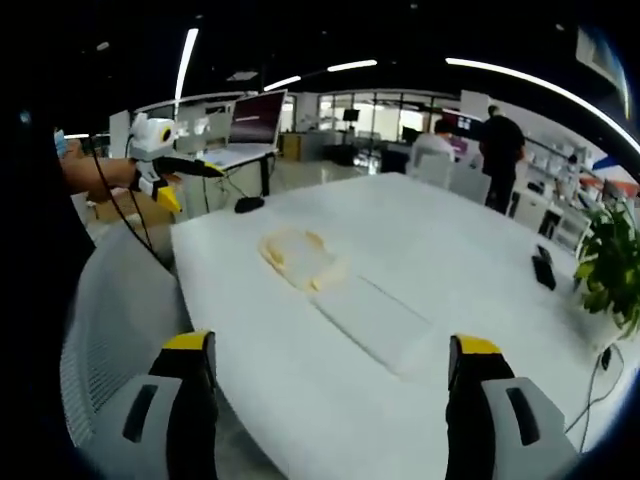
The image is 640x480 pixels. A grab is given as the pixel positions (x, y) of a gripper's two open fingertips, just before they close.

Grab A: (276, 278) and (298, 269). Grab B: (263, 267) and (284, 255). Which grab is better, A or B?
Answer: B

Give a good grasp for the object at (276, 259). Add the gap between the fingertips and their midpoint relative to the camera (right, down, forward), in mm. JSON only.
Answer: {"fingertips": [[260, 264], [291, 259]], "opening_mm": 60, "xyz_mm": [-101, 35, 398]}

